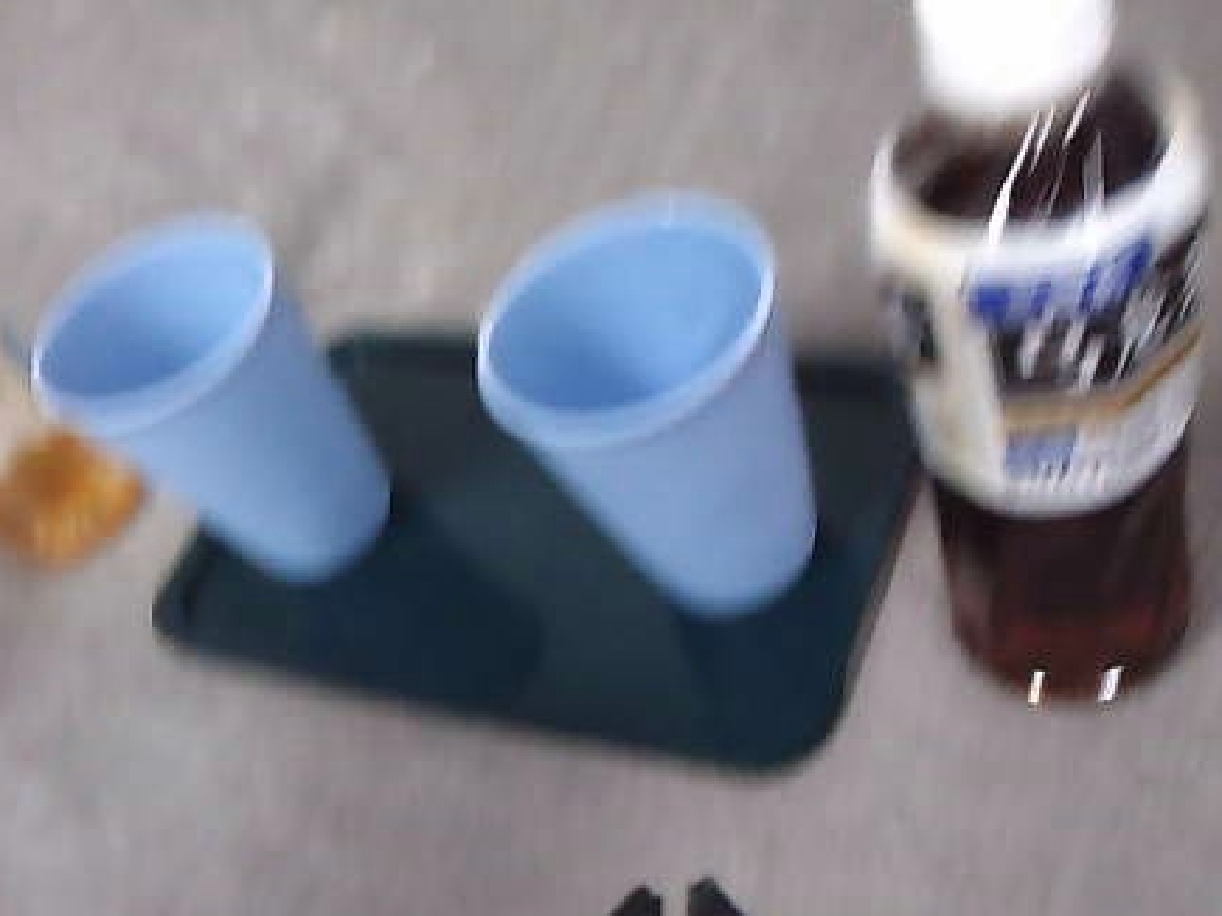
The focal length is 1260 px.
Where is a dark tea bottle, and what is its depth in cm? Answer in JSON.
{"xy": [1043, 198], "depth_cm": 22.6}
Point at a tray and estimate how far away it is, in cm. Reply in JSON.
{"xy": [493, 605], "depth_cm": 43.1}
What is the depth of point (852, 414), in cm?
43.1
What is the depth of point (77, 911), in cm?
41.8
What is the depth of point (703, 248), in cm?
35.3
